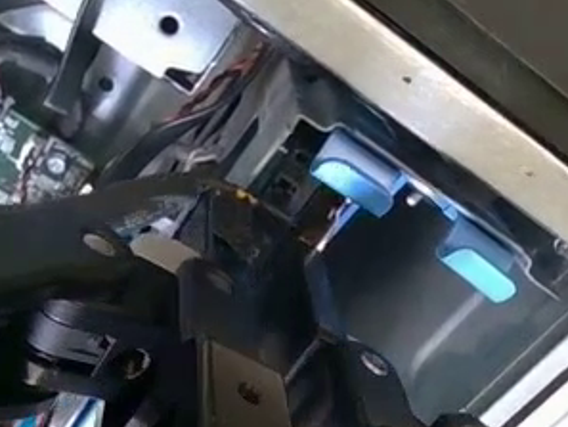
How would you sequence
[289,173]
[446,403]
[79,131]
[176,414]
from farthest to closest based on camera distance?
[79,131]
[446,403]
[289,173]
[176,414]

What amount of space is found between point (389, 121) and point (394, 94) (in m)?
0.022

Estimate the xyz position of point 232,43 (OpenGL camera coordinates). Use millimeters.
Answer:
(-13, 42, -192)

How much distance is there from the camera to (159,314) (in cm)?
10.7

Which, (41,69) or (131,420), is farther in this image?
(41,69)

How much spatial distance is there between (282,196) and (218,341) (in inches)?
2.19

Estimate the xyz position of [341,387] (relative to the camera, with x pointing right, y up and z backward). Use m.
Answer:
(0.009, -0.026, -0.112)

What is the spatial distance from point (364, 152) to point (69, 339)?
0.071 metres

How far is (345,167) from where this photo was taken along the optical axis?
0.465 ft

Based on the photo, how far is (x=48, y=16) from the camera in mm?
270

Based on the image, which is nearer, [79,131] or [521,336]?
[521,336]

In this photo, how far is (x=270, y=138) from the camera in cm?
14.9

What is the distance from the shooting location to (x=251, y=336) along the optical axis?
107 mm

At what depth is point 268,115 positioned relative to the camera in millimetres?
166

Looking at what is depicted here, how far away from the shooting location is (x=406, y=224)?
0.243 meters

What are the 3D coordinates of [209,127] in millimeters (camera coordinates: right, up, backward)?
(-20, 23, -205)

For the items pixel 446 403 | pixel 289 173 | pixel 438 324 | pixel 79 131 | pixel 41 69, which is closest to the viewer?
pixel 289 173

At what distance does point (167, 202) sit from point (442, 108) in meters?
0.050

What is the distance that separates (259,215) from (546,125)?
5.4 centimetres

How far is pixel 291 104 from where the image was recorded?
0.151m

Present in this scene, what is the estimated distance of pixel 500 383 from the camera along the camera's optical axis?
0.161 m

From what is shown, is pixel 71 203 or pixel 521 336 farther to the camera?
pixel 521 336

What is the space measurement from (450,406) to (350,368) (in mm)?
67
